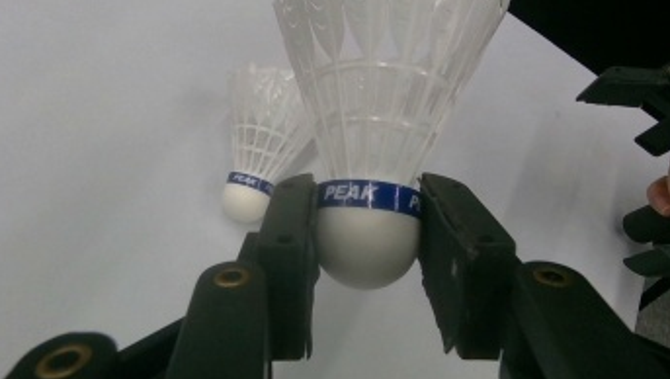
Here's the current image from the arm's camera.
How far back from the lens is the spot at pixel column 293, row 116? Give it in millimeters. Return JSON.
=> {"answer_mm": 222}
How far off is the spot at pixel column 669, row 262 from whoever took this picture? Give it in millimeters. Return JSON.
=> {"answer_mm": 188}
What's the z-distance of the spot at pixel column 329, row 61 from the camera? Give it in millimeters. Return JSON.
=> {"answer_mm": 85}
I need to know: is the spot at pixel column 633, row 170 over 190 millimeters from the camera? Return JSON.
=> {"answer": true}
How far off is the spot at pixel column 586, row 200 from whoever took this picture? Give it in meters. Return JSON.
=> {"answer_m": 0.329}
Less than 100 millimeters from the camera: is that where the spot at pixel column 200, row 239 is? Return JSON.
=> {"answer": false}
